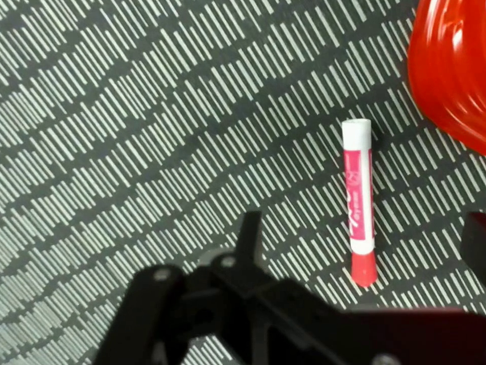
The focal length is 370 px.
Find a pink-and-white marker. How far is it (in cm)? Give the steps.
Location: (356, 127)
Opposite edges: (347, 203), (372, 202)
Size in the image = sqrt((372 - 347)^2 + (203 - 202)^2) = 25 px
Physical size: about 1.6 cm
Depth = focal length * physical size / size in the image = 370 * 1.6 / 25 = 23.7 cm
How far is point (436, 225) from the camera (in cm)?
26.4
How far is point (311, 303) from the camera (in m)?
0.090
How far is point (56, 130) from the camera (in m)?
0.269
